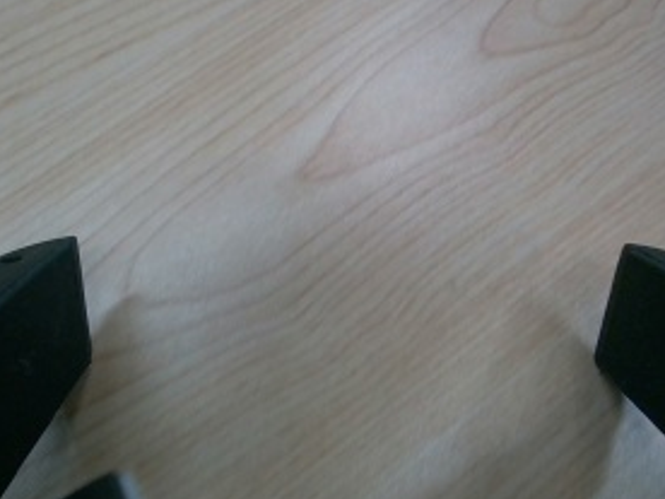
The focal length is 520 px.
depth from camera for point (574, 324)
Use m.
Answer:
Roughly 0.105 m from the viewpoint.
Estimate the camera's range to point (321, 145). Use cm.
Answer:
About 11.6 cm.
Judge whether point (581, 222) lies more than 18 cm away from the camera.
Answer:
nope
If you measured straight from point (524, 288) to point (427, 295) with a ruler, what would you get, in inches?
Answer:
Estimated: 0.8 in.
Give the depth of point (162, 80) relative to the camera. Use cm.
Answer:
The depth is 12.1 cm.
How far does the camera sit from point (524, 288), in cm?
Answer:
I'd estimate 10.7 cm.
